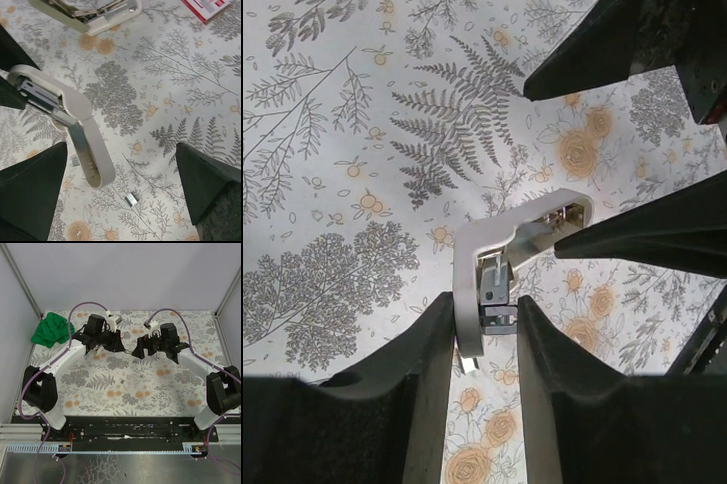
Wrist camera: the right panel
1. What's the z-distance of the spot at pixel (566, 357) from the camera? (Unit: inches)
approx. 3.4 inches
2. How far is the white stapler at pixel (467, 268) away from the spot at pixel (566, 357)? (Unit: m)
approx. 0.068 metres
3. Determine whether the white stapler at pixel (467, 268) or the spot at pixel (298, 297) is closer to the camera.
the white stapler at pixel (467, 268)
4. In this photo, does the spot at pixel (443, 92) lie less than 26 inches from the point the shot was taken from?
yes
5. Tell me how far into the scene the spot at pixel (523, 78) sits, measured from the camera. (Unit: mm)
approx. 357 millimetres
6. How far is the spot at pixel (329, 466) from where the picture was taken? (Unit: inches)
approx. 1.7 inches
